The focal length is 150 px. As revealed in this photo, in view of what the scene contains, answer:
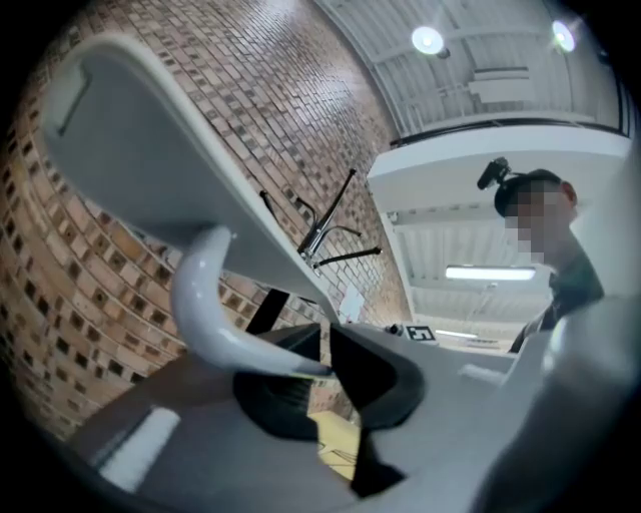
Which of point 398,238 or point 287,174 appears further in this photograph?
point 398,238

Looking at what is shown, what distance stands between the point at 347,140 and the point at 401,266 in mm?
1737

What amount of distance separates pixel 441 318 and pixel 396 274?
2695 mm

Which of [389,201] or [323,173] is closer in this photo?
[323,173]

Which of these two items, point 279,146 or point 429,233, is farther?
point 429,233

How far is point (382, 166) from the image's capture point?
3.969 feet

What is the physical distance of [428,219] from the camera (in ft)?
4.841

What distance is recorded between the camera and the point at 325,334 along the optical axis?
81.3cm

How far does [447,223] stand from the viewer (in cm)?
131.8

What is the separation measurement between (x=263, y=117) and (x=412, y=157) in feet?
3.775

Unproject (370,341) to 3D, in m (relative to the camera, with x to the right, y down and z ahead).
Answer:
(0.027, 0.050, 0.076)

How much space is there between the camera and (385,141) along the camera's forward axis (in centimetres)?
181.7

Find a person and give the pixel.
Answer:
(560, 271)

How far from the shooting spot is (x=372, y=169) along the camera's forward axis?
1285 mm

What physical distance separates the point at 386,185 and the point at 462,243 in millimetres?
1512

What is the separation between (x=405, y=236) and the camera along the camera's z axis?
2022mm

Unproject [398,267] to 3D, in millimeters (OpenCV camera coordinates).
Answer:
(1035, 197, 1912)

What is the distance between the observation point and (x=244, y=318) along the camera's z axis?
1.608 feet
